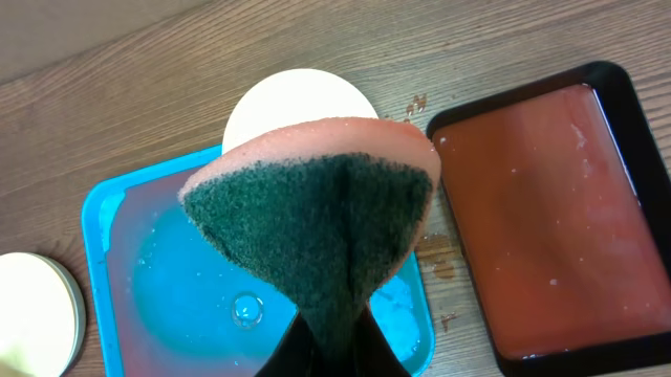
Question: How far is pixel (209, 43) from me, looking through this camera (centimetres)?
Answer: Roughly 44.5 centimetres

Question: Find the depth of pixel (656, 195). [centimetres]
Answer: Roughly 31.1 centimetres

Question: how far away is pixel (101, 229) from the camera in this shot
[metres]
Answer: Roughly 0.462 metres

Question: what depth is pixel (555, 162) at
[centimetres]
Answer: Roughly 34.4 centimetres

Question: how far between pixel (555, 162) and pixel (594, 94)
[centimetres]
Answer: Roughly 7.7 centimetres

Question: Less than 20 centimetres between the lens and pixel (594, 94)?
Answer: No

